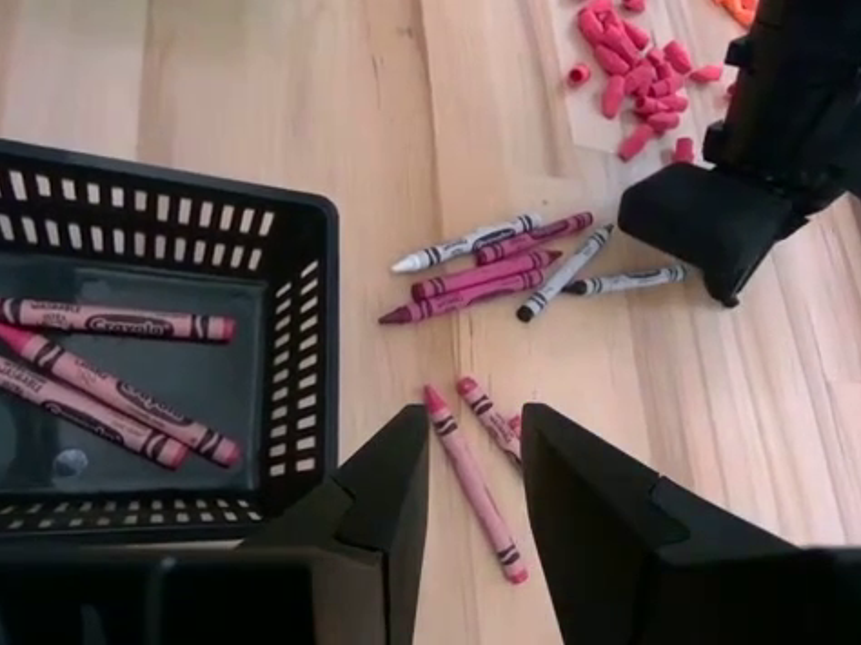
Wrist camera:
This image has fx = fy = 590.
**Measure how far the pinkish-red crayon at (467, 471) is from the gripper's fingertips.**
Around 153 mm, I'd say.

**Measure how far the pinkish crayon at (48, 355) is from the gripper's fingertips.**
Around 163 mm, I'd say.

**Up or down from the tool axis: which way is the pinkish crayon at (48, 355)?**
It's down in the gripper's frame.

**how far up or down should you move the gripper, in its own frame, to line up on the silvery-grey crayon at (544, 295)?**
Go 35 mm down.

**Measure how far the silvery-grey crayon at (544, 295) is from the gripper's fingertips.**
Around 196 mm, I'd say.

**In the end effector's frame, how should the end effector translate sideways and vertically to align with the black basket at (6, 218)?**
Go 149 mm left and 21 mm up.

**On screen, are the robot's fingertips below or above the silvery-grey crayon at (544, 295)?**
The robot's fingertips appear below the silvery-grey crayon at (544, 295) in the picture.

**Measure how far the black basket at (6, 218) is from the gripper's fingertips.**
Around 178 mm, I'd say.

